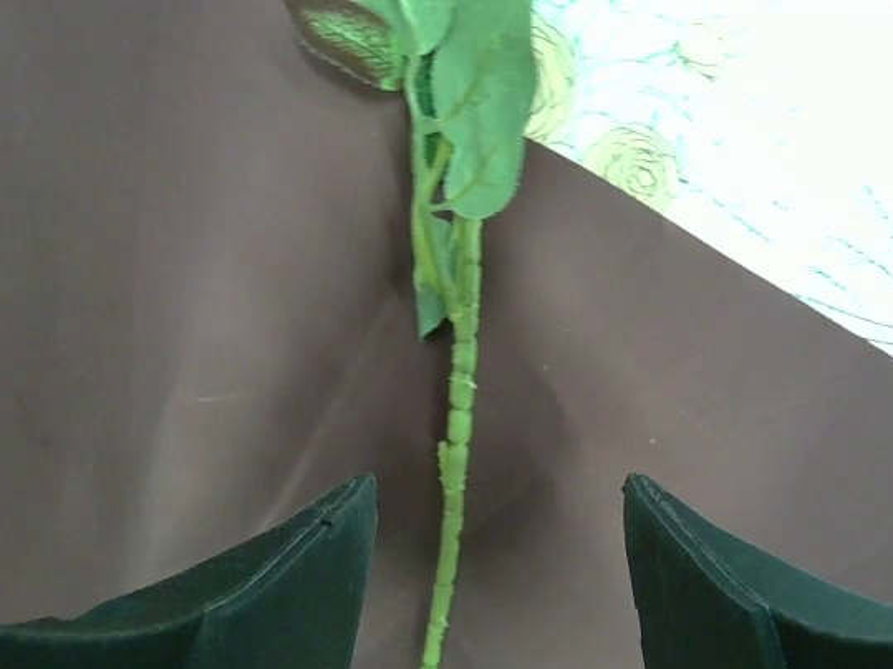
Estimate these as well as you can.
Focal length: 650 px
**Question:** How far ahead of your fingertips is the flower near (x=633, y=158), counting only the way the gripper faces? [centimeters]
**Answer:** ~8.4 cm.

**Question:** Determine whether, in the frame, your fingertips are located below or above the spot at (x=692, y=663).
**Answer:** Above.

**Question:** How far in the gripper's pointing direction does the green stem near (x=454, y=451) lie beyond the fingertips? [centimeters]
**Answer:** ~2.2 cm.

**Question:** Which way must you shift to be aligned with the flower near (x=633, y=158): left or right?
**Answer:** Right.

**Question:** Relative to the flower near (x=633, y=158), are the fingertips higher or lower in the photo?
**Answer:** Lower.

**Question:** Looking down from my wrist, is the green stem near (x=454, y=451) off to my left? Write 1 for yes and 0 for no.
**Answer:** 1

